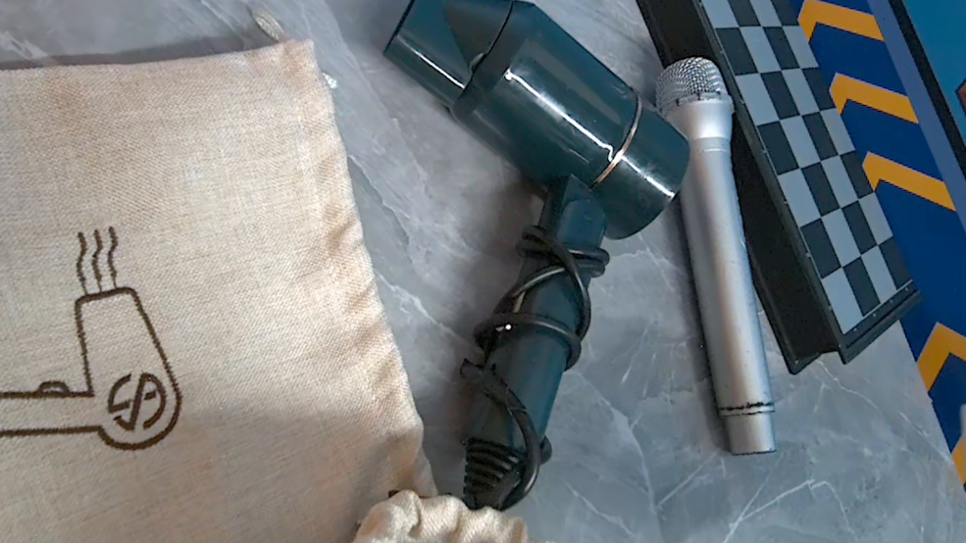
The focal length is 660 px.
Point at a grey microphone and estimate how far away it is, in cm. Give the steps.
Location: (693, 95)
Opposite edges: (685, 59), (764, 452)
Size in pixels = √((764 − 685)² + (452 − 59)²) = 401 px
True size ≈ 23.1 cm
Distance = focal length × true size ÷ size in pixels = 660 × 23.1 ÷ 401 = 38.0 cm
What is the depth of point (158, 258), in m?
0.239
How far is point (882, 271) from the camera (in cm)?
50.0
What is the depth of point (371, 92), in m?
0.322
